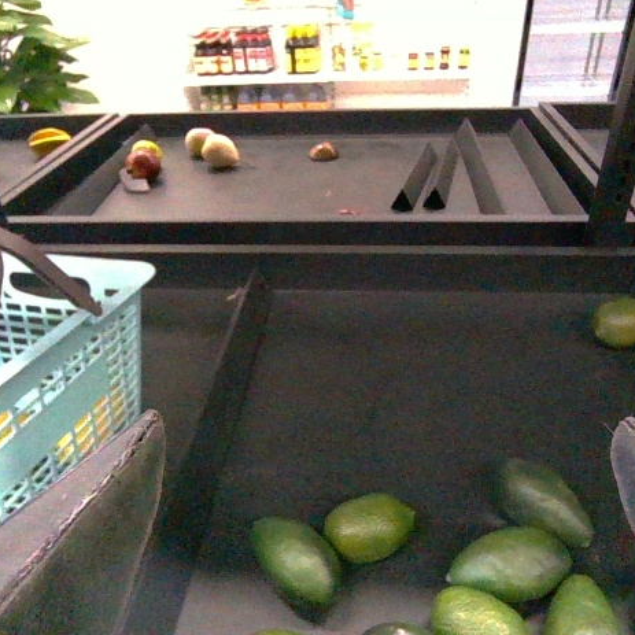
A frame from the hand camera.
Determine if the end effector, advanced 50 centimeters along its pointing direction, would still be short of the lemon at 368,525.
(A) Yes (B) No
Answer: (B)
